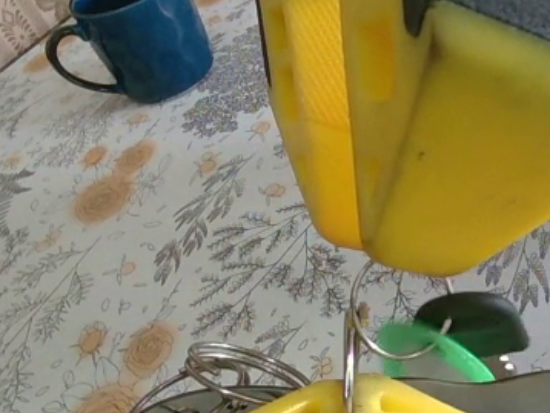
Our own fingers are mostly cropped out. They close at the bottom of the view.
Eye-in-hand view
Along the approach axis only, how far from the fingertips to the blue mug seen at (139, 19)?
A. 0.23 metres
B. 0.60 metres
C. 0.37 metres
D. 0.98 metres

C

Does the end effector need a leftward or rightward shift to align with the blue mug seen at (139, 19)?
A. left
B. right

A

